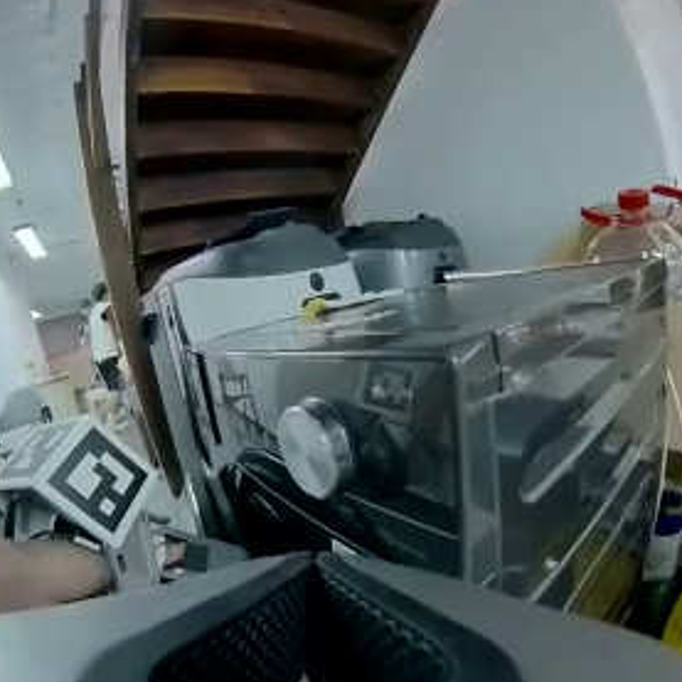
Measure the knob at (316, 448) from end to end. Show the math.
Actual size: about 5.6 cm
Edge pixels: (295, 405), (337, 489)
Size in the image = sqrt((337 - 295)^2 + (489 - 405)^2) = 94 px
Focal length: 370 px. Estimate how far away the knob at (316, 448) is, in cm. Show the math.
Distance from the camera = focal length * actual size / size in the image = 370 * 5.6 / 94 = 22.0 cm
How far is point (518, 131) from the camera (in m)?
1.140
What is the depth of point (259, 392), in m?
0.316
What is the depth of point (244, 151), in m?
1.477
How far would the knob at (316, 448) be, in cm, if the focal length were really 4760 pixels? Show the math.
Distance from the camera = focal length * actual size / size in the image = 4760 * 5.6 / 94 = 283.6 cm
